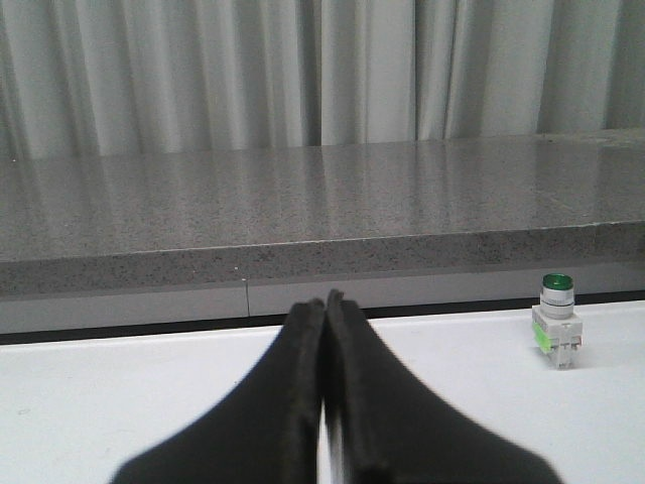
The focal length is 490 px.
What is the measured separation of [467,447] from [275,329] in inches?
19.22

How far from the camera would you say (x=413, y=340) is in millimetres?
504

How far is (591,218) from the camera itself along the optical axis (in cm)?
54.0

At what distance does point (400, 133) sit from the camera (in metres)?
1.111

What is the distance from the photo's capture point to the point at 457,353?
479 mm

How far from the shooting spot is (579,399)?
40.6 centimetres

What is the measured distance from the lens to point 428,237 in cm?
51.8

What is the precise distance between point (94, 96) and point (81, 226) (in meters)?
0.564

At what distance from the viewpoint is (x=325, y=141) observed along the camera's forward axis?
1113mm

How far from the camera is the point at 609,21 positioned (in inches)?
42.78

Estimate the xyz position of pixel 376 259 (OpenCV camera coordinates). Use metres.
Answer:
(0.056, 0.042, 0.523)

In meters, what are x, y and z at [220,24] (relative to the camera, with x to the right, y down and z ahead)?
(-0.213, -0.403, 1.029)

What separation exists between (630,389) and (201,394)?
1.193ft

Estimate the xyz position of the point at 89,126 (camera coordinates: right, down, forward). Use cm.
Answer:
(-52.4, -20.8, 111.4)

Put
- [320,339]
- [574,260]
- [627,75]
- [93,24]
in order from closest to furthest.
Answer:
[320,339] → [574,260] → [93,24] → [627,75]

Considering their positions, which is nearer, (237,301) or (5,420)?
(5,420)

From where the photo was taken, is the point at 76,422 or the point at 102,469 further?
the point at 76,422

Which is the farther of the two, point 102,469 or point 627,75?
point 627,75

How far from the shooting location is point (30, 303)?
523 millimetres

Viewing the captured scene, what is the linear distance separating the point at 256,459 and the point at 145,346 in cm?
49.8

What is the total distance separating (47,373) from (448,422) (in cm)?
51.0

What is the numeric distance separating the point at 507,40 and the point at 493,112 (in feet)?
0.514

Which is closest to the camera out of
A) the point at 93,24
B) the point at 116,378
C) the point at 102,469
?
the point at 102,469
